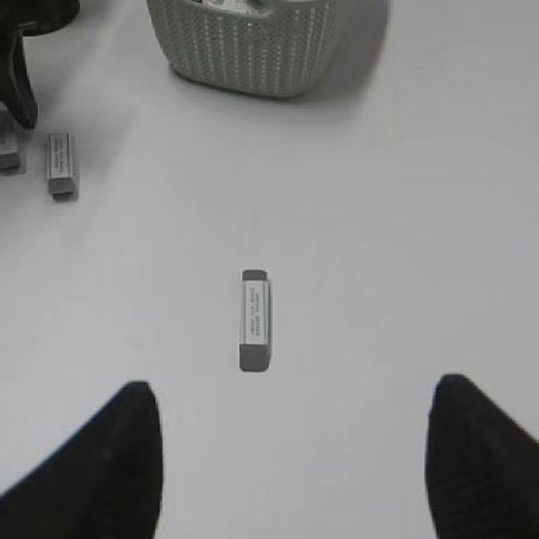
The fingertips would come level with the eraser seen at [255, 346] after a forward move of 23 centimetres.
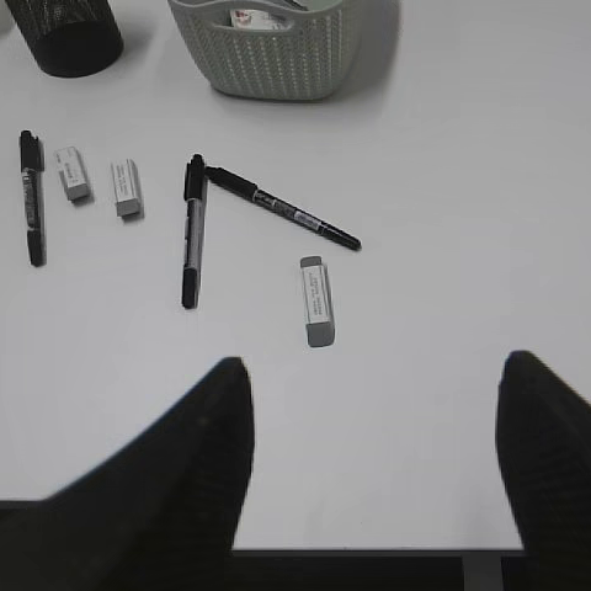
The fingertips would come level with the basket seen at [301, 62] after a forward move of 41 centimetres.
